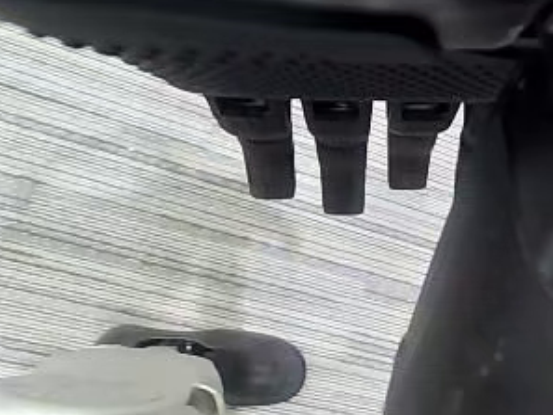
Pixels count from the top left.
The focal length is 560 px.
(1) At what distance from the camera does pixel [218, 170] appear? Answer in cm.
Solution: 63.8 centimetres
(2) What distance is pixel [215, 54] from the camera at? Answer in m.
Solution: 0.077 metres
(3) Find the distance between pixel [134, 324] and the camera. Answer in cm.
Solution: 61.8 centimetres
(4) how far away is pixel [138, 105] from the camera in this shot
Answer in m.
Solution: 0.631 metres
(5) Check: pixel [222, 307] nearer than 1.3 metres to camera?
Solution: yes
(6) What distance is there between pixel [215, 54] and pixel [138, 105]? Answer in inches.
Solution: 22.6 inches
